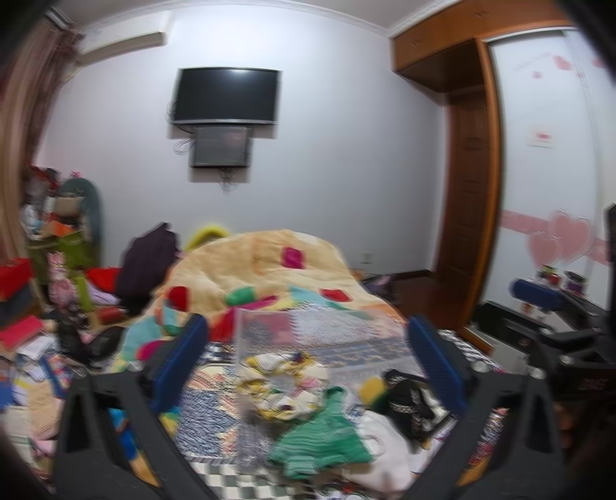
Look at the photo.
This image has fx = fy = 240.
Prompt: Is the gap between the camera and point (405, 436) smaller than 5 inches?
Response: No

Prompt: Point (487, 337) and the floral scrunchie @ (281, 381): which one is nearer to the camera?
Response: floral scrunchie @ (281, 381)

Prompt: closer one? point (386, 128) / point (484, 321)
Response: point (484, 321)

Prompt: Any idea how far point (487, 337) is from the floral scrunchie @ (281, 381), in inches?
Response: 58.3

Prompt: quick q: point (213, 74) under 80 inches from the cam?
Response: Yes

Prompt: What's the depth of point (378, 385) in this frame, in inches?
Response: 8.8

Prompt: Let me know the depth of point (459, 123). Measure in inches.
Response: 70.1

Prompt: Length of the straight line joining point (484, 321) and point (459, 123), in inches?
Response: 100.2

